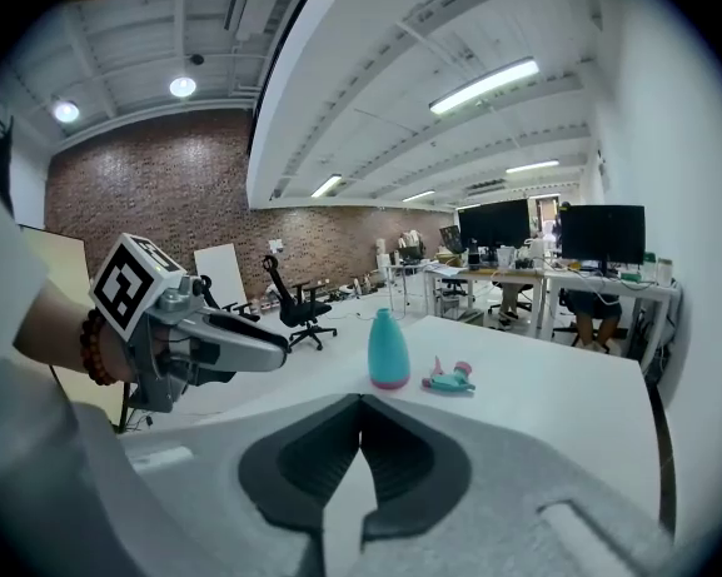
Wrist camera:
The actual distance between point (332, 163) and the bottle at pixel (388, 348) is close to 4.0 metres.
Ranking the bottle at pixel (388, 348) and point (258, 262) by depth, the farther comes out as point (258, 262).
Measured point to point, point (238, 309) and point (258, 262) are 2.2 metres apart.
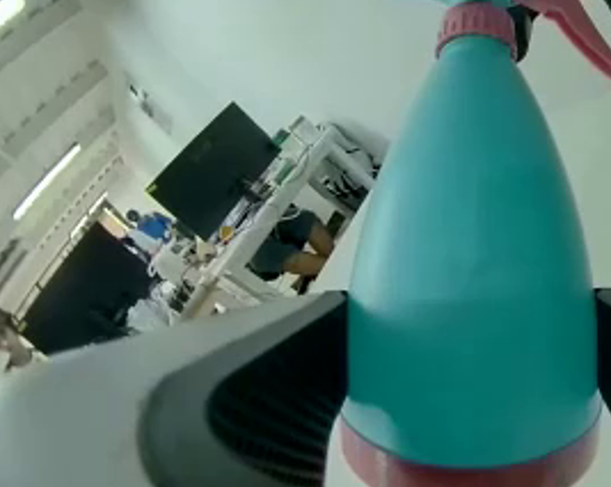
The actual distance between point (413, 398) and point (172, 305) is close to 1.6 metres.
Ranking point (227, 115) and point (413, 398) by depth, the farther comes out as point (227, 115).
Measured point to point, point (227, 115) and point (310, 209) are 1.0 metres apart.
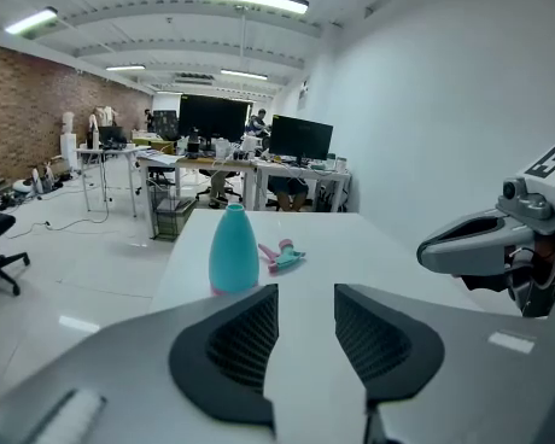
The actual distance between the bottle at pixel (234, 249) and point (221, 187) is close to 2.1 metres.
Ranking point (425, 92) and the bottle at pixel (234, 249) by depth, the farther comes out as point (425, 92).
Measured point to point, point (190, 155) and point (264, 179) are 0.6 metres apart.
